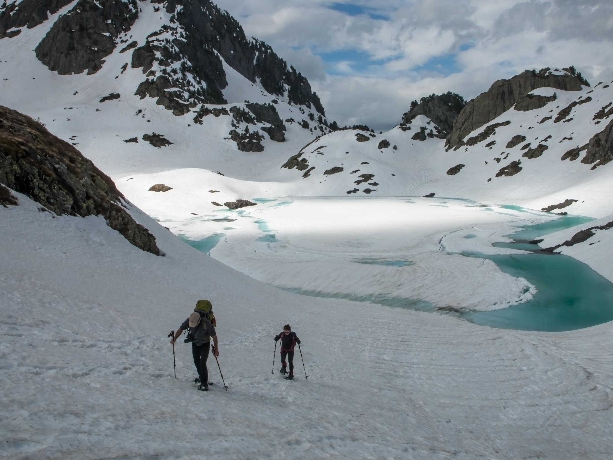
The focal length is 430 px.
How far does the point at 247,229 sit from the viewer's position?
5062 centimetres

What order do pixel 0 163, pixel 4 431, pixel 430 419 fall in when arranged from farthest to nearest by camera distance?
pixel 0 163 > pixel 430 419 > pixel 4 431

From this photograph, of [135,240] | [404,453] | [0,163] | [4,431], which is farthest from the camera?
[135,240]

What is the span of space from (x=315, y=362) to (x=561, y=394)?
710 cm

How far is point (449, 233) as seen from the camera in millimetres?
43567

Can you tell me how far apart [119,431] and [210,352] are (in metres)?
5.55

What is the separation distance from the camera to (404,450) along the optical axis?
759 cm

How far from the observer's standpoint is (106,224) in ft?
62.6

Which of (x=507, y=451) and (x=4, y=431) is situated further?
(x=507, y=451)

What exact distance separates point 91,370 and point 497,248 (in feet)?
114

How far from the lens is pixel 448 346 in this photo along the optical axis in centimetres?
1595

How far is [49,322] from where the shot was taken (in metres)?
10.3

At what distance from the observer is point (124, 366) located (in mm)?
9154

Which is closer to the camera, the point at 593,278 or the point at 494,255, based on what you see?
the point at 593,278

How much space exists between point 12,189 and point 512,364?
1860 cm

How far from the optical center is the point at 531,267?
30503 millimetres

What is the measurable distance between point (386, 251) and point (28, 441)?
1289 inches

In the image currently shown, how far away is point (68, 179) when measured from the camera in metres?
19.1

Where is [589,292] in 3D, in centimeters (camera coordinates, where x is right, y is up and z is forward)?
(1681, -372, 2448)

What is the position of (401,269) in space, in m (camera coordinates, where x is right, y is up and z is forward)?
(6.81, -2.79, 30.24)

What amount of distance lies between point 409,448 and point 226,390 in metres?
3.93

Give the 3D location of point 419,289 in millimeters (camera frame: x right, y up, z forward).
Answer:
(7050, -3661, 26290)
